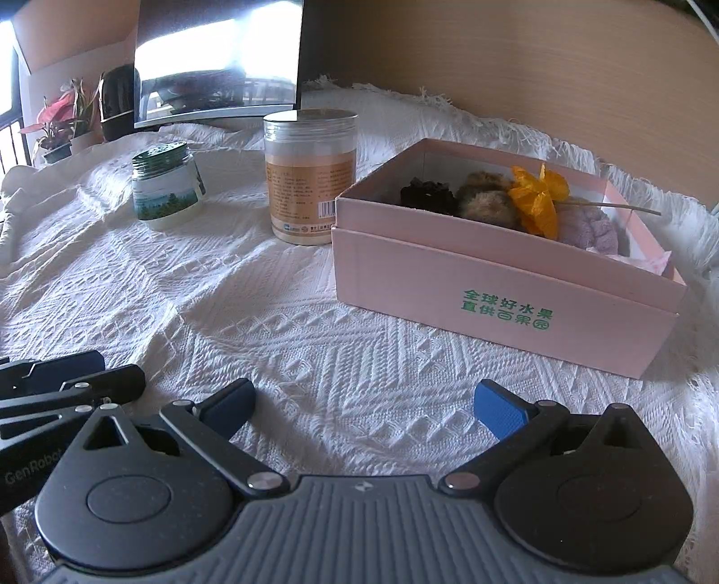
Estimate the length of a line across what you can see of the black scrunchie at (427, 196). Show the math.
Physical size ~ 3.9 cm
Edge pixels: (400, 190), (456, 201)
Size in pixels = sqrt((456 - 400)**2 + (201 - 190)**2) = 57 px
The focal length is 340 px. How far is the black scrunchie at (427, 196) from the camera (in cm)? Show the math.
Depth = focal length * physical size / size in pixels = 340 * 3.9 / 57 = 23.3 cm
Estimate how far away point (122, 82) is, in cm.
61.4
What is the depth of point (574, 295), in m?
0.143
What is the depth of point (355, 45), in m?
0.393
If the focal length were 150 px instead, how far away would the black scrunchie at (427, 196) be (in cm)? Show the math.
Depth = focal length * physical size / size in pixels = 150 * 3.9 / 57 = 10.3 cm
